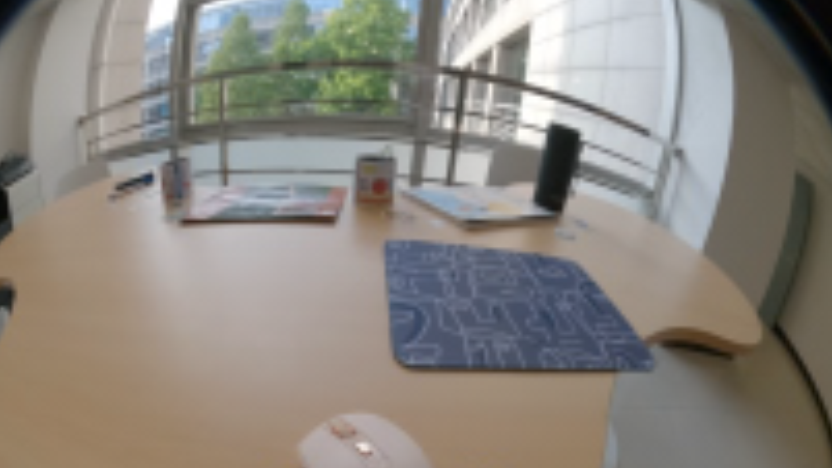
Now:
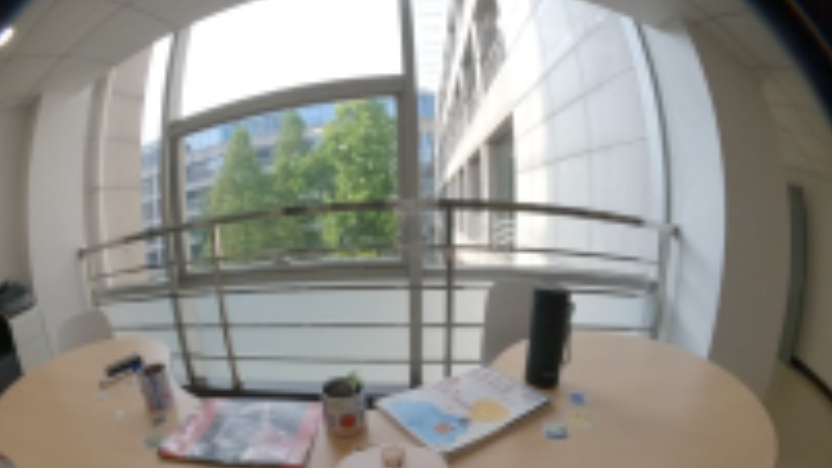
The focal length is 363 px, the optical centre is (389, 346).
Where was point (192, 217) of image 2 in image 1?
[201, 73]
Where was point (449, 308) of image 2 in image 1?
[451, 166]
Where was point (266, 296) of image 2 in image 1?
[270, 143]
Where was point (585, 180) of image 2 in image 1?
[597, 89]
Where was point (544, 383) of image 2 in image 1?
[551, 205]
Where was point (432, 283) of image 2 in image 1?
[437, 142]
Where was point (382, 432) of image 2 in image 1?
[406, 208]
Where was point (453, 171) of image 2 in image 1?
[470, 50]
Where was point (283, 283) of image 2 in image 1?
[288, 132]
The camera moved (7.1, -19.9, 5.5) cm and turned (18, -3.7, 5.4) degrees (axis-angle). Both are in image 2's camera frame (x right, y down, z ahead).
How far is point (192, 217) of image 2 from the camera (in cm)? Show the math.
Match in image 1: (201, 73)
Lens distortion: too large to triangulate
Depth ~ 194.3 cm
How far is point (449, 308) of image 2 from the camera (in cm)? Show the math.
Match in image 1: (451, 166)
Lens distortion: too large to triangulate
Depth ~ 186.6 cm
